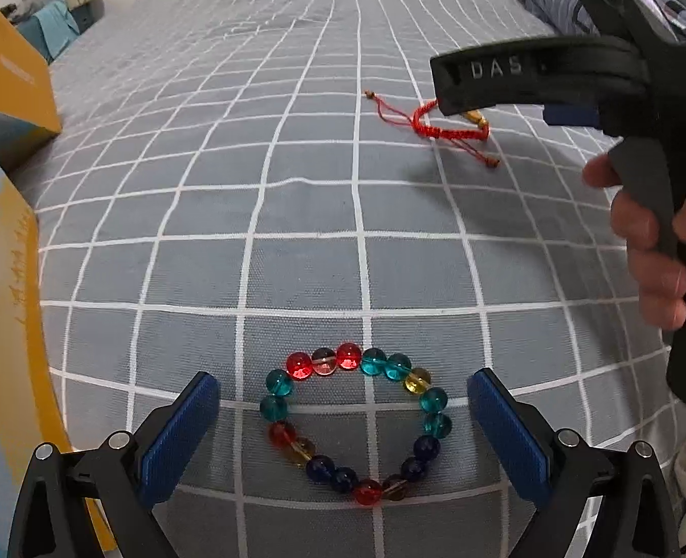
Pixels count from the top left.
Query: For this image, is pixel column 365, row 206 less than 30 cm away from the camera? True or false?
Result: True.
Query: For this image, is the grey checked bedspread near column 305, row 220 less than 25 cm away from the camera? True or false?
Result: True.
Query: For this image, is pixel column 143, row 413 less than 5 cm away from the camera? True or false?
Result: False.
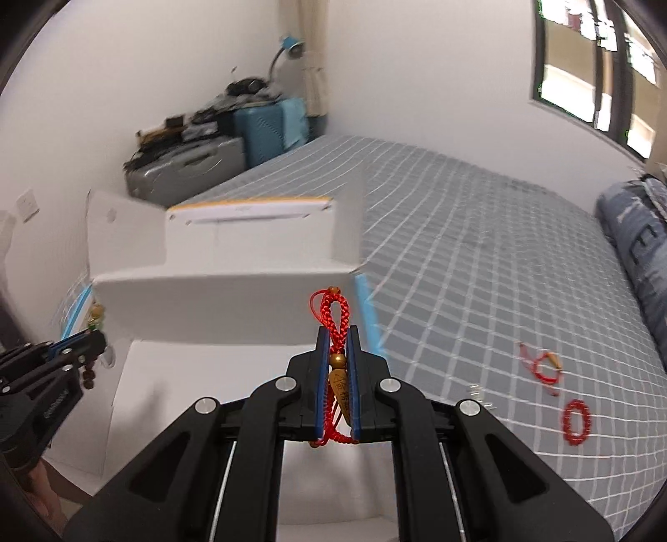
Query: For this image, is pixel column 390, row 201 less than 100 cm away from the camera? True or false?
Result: True.
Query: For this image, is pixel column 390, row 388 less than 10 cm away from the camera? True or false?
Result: True.
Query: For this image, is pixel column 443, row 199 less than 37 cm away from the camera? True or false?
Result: False.
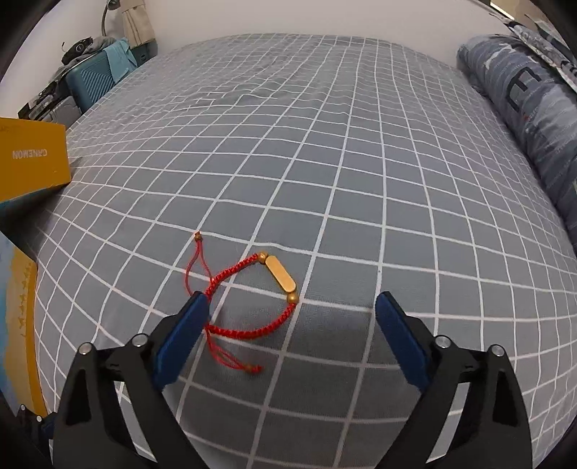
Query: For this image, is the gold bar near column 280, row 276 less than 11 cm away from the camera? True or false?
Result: False.
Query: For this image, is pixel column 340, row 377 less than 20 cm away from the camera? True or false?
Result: True.
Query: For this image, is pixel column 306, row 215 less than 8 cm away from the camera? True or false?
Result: False.
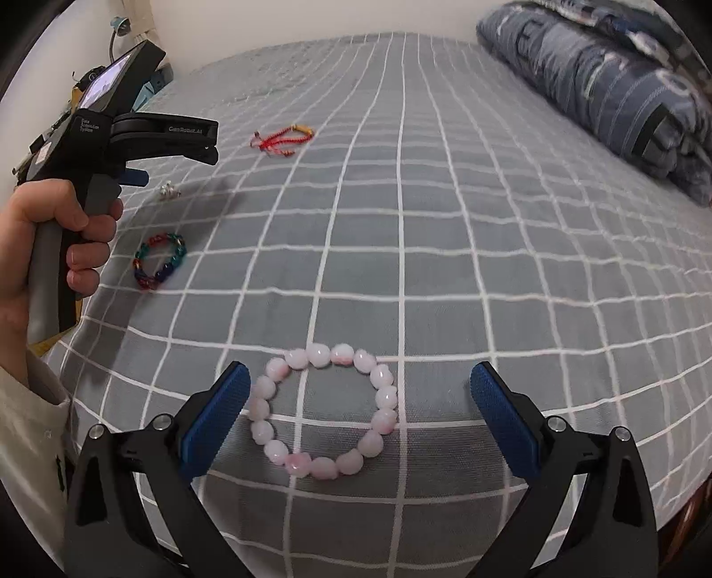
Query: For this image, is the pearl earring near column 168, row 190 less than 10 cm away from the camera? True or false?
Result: False.
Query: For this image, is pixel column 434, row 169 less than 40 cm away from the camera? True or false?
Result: True.
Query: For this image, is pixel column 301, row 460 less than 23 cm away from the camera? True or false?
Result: True.
